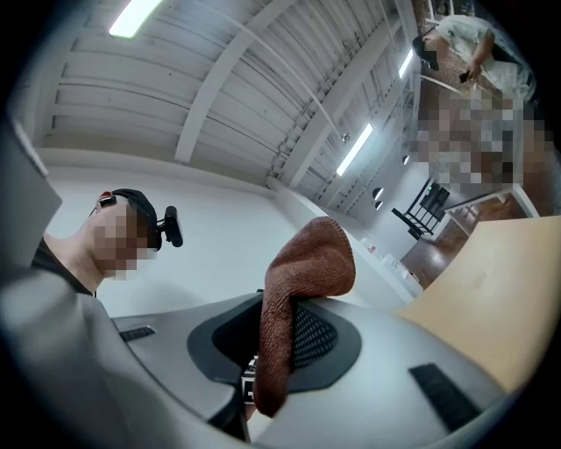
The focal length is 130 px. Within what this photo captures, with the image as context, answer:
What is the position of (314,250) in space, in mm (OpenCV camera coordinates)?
(24, 19, 95)

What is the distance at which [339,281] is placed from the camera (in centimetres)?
8.7

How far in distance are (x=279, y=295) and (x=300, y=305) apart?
0.050 ft

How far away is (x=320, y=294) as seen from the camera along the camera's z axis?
0.085 metres

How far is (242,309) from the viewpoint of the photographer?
0.070 meters

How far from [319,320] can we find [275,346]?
4.0 cm

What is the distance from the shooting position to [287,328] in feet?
0.251

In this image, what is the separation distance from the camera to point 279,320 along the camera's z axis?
0.249 feet

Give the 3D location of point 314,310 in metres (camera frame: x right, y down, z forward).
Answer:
(0.019, 0.050, 0.068)

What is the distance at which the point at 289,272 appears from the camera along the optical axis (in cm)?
8.8

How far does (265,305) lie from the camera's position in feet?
0.267

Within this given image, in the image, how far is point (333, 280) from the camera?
3.38 inches

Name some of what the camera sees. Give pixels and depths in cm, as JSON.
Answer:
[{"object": "cloth", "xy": [302, 264], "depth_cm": 9.0}]
